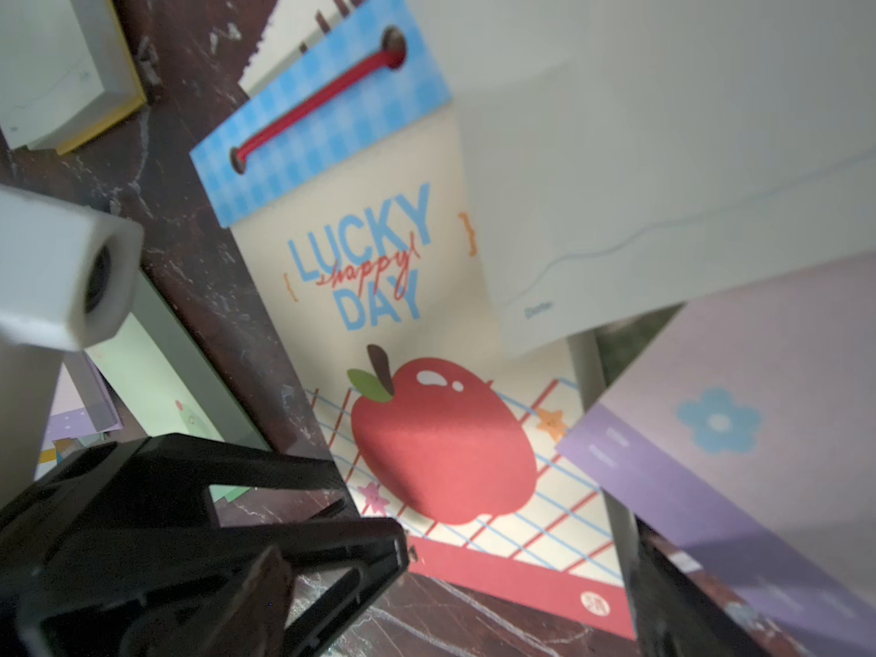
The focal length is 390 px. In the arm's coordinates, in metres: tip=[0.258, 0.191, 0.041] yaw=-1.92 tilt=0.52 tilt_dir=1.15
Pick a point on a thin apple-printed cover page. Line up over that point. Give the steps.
Thin apple-printed cover page: at (447, 421)
Where the gripper would land: (490, 509)
Error right in the image ≈ -0.013 m
Error up in the image ≈ 0.024 m
Image right, in the arm's axes = (cos(yaw), sin(yaw)) = (cos(-1.92), sin(-1.92)) = (-0.342, -0.940)
Image up, in the arm's axes = (-sin(yaw), cos(yaw)) = (0.940, -0.342)
Move = error right × image right + error up × image up = -0.013 × (-0.342, -0.940) + 0.024 × (0.940, -0.342) = (0.027, 0.004) m
Goal = tip + move = (0.258, 0.191) + (0.027, 0.004) = (0.285, 0.195) m
Length of the move = √(0.027² + 0.004²) = 0.027 m
Lined up to begin with (within 0.02 m)? 0.027 ≥ 0.02, so no
